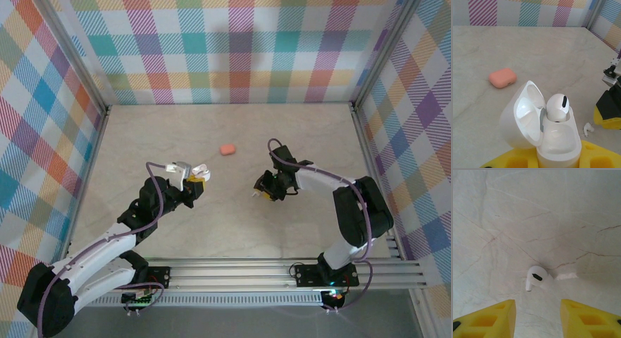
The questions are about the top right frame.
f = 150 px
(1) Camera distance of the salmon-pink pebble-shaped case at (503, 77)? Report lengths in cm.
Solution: 34.2 cm
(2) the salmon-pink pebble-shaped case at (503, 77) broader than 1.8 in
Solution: yep
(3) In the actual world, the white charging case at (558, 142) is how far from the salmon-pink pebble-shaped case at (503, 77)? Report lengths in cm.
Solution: 30.3 cm
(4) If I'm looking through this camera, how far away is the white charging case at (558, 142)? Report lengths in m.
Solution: 0.072 m
